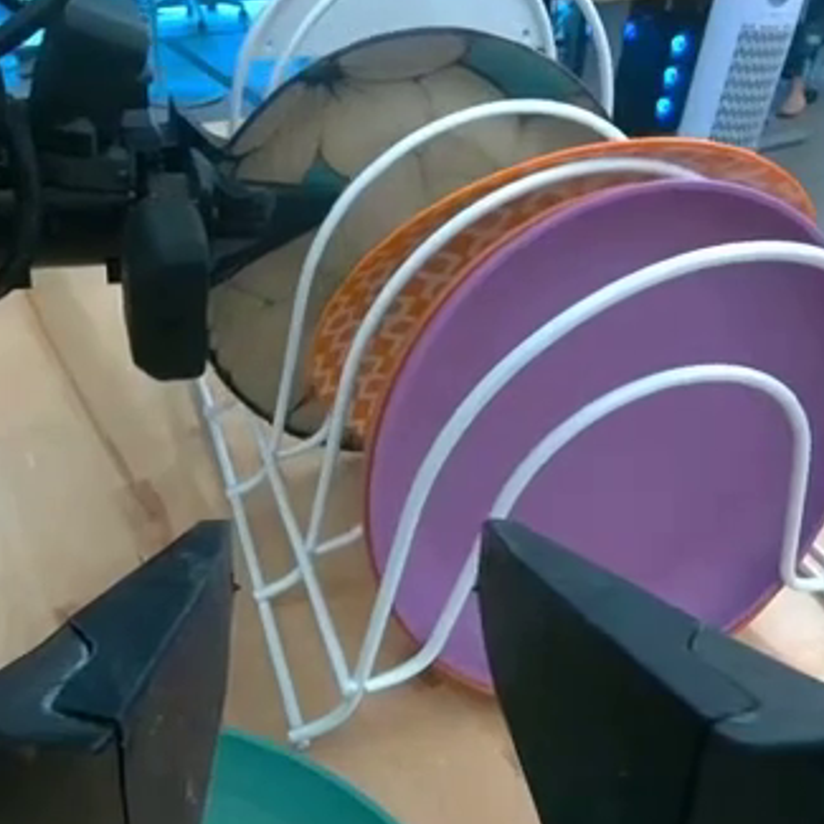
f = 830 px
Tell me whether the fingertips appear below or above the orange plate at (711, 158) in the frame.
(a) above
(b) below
b

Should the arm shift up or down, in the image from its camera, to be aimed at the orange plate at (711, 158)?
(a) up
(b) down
a

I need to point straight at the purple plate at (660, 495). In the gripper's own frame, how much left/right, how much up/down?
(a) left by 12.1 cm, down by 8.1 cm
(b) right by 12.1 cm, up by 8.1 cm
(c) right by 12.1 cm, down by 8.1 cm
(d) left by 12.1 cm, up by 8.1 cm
c

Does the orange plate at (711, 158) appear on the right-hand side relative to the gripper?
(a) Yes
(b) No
a

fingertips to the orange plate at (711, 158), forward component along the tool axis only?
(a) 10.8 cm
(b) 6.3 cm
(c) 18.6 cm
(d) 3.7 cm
c

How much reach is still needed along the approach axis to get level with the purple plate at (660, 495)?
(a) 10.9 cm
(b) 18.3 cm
b

